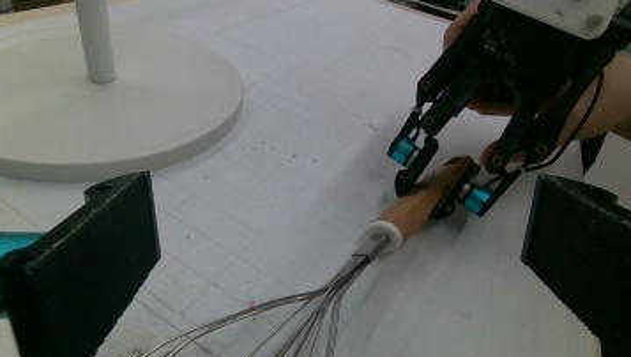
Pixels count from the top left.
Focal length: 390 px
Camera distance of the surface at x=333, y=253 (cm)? 20.7 centimeters
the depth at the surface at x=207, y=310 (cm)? 16.9 centimeters
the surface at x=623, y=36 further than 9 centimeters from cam Yes
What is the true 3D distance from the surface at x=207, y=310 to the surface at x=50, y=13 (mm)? 382 millimeters
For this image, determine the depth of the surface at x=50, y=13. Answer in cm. 37.7 centimeters
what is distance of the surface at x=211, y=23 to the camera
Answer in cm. 42.9 centimeters
